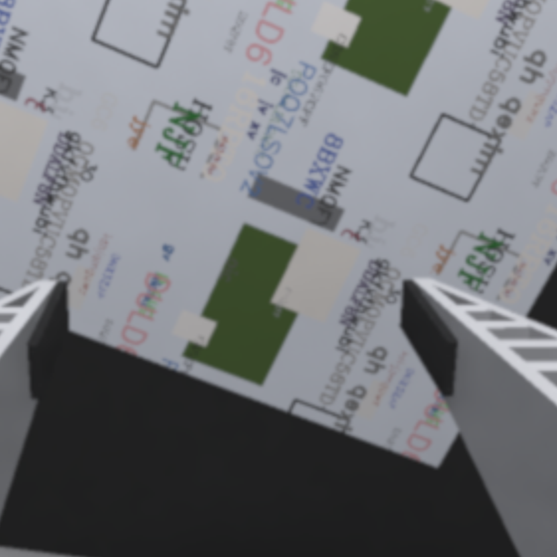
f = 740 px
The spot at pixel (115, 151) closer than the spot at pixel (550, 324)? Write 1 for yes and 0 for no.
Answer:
1
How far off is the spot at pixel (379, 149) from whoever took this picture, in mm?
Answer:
265 mm
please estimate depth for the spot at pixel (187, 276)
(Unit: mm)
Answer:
274 mm
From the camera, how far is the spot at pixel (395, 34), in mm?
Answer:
251 mm
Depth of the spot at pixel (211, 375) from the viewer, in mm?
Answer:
291 mm
